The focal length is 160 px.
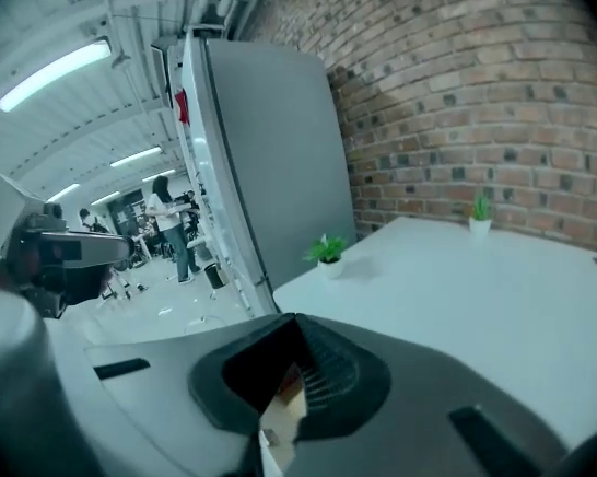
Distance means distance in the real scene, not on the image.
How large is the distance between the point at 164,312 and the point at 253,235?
2053 millimetres

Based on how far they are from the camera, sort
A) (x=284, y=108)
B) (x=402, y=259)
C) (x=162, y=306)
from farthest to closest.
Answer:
(x=162, y=306)
(x=284, y=108)
(x=402, y=259)

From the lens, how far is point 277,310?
592 mm

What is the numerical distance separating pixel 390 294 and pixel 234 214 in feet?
1.383

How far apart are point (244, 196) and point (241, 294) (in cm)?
82.1

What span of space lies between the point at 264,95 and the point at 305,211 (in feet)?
1.364

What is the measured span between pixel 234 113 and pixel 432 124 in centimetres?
61.8

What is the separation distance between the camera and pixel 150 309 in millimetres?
1688

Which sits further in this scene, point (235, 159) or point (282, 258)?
point (282, 258)

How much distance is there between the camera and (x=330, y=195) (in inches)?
25.55

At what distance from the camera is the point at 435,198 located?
482 mm

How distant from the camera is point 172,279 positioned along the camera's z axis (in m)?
2.355

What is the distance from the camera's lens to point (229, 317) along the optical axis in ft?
4.411

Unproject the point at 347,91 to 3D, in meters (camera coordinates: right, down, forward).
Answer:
(0.215, -0.635, 0.562)

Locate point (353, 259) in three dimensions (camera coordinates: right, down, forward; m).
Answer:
(0.143, 0.056, 0.419)

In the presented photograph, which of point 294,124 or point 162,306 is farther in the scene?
point 162,306

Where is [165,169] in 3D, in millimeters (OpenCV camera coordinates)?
(-3435, -1799, 3395)

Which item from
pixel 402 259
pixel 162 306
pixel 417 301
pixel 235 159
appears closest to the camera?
pixel 417 301

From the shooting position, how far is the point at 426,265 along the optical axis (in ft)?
1.057

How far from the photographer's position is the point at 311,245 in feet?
2.074

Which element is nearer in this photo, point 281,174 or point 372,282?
point 372,282

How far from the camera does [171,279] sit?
2367 millimetres

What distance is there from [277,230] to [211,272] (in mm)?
1634
